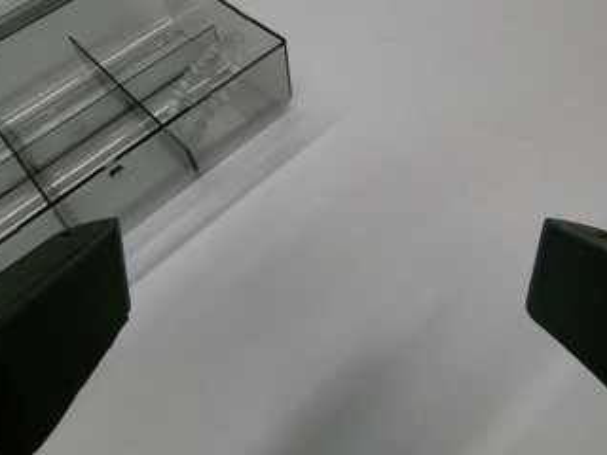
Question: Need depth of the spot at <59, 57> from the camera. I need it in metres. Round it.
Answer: Approx. 0.24m

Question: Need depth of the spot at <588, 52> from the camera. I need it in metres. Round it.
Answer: Approx. 0.22m

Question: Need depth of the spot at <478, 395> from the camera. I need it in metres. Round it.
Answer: Approx. 0.15m

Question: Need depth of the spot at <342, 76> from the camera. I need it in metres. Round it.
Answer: Approx. 0.23m

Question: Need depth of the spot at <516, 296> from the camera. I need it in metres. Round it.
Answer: Approx. 0.16m

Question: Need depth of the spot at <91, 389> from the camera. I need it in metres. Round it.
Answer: Approx. 0.16m

